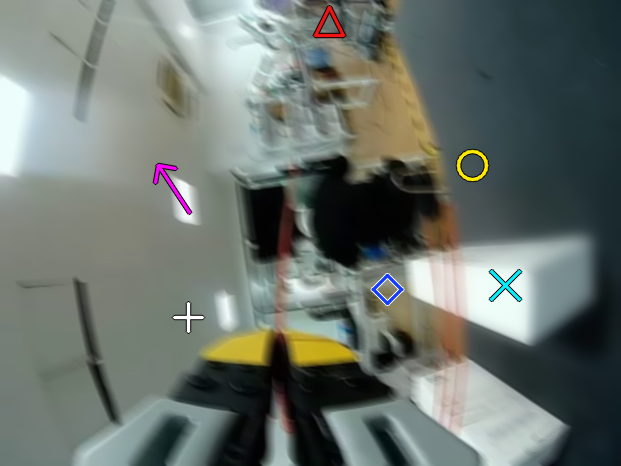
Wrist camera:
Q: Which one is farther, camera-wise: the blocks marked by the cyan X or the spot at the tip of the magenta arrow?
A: the spot at the tip of the magenta arrow
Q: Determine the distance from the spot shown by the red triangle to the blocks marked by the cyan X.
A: 2.78 metres
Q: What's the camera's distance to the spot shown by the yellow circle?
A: 0.37 metres
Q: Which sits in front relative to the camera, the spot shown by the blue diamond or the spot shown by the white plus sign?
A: the spot shown by the white plus sign
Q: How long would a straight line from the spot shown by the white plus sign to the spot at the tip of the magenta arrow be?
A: 1.91 metres
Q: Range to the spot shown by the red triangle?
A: 2.10 metres
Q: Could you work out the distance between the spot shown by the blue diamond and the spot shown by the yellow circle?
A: 3.68 metres
